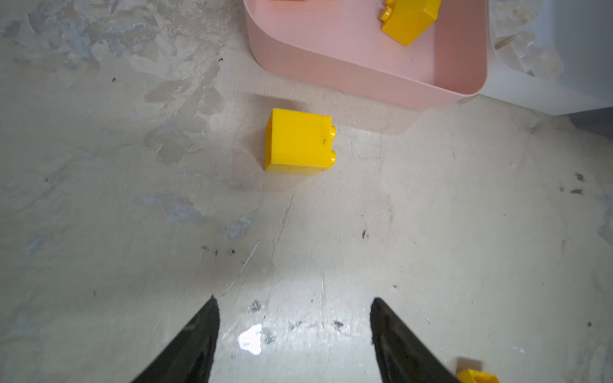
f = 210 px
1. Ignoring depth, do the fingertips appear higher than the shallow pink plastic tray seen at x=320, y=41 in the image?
no
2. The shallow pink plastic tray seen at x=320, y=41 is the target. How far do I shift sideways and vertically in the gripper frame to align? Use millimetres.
right by 24, up by 107
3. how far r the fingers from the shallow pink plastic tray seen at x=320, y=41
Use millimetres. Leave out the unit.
180
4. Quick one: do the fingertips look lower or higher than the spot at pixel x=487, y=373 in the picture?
higher
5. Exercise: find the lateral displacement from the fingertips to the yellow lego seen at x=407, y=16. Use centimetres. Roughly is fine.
right by 10
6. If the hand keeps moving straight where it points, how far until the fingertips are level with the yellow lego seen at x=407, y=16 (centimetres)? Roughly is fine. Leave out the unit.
15
